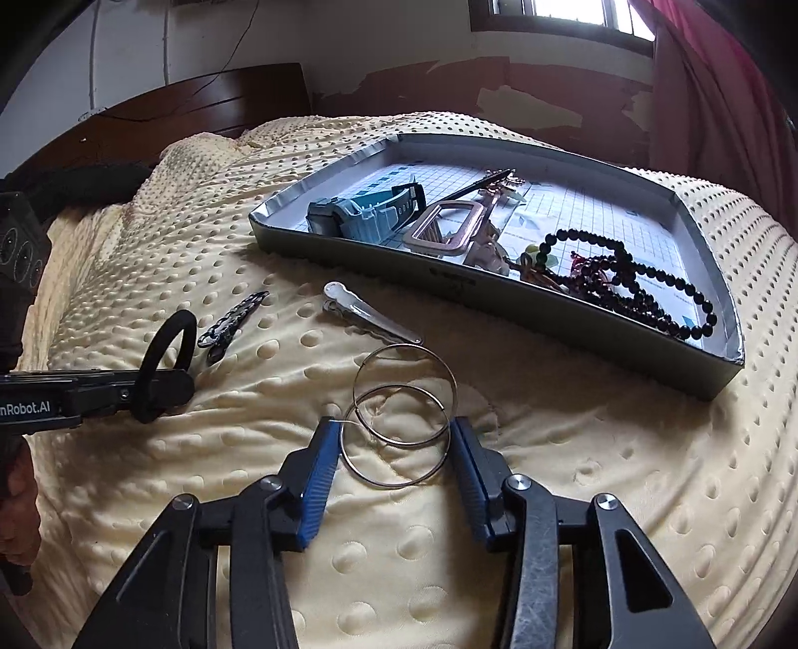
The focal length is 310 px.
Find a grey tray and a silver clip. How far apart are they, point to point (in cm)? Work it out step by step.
Grey tray: at (572, 325), depth ≈ 12.1 cm
Silver clip: at (342, 303), depth ≈ 14.8 cm
Gap in the image plane ≈ 10.5 cm
Depth gap = 14.8 − 12.1 = 2.7 cm
Straight-line distance = √(gap in the image plane² + depth gap²) = √(10.5² + 2.7²) = 10.8 cm
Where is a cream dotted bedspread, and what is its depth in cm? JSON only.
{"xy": [394, 571], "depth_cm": 7.6}
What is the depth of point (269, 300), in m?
0.164
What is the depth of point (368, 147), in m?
0.305
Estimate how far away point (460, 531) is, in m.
0.083
